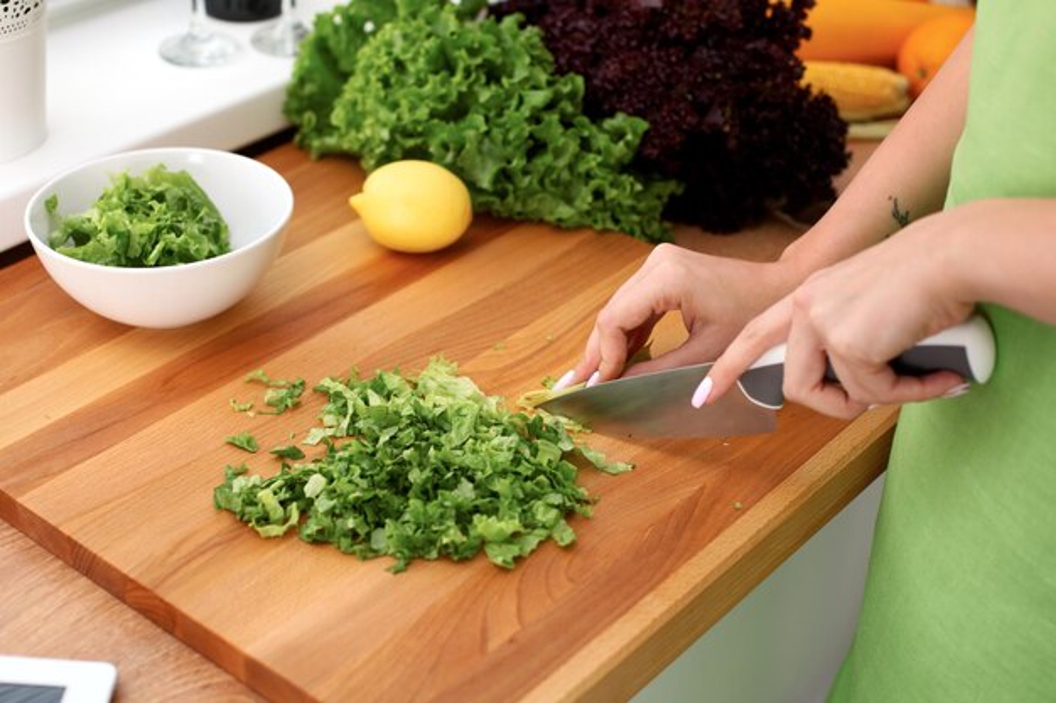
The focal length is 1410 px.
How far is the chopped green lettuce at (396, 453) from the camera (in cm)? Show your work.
Edge pixels: (215, 506), (629, 466)
Actual size ~ 32.3 cm
Apparent size = sqrt((629 - 215)**2 + (506 - 466)**2) = 416 px
Distance from the camera = focal length * actual size / apparent size = 1410 * 32.3 / 416 = 109.5 cm
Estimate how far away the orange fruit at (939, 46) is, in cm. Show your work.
Edge pixels: (972, 10), (911, 92)
Actual size ~ 13.2 cm
Apparent size = sqrt((972 - 911)**2 + (92 - 10)**2) = 102 px
Distance from the camera = focal length * actual size / apparent size = 1410 * 13.2 / 102 = 182.5 cm
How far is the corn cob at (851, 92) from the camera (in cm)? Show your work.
Edge pixels: (803, 81), (909, 87)
Actual size ~ 13.2 cm
Apparent size = sqrt((909 - 803)**2 + (87 - 81)**2) = 106 px
Distance from the camera = focal length * actual size / apparent size = 1410 * 13.2 / 106 = 175.6 cm
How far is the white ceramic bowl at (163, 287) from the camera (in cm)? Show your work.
Edge pixels: (23, 217), (291, 217)
Actual size ~ 25.1 cm
Apparent size = 291 - 23 = 268 px
Distance from the camera = focal length * actual size / apparent size = 1410 * 25.1 / 268 = 132.1 cm
